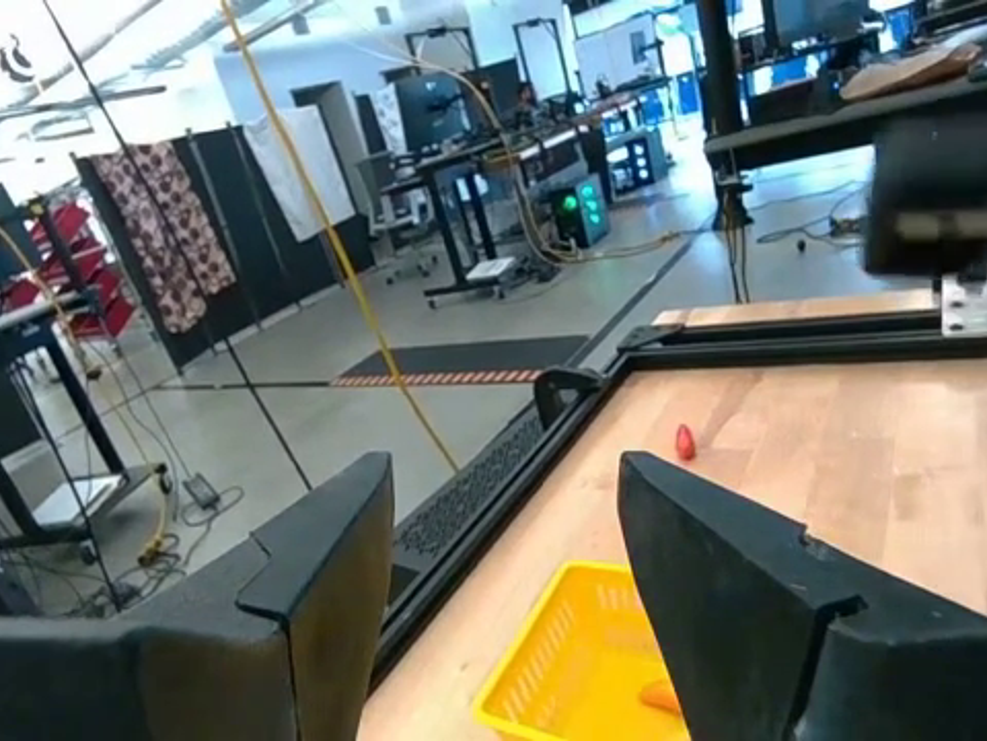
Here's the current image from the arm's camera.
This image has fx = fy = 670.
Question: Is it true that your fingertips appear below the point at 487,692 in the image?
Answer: no

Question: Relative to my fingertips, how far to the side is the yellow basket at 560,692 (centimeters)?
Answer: right: 4.6 centimeters

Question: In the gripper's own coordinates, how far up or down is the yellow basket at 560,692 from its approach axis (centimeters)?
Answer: down: 21.5 centimeters

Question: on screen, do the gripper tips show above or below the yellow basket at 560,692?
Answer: above

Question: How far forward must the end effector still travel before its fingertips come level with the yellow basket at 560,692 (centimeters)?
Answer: about 17.0 centimeters

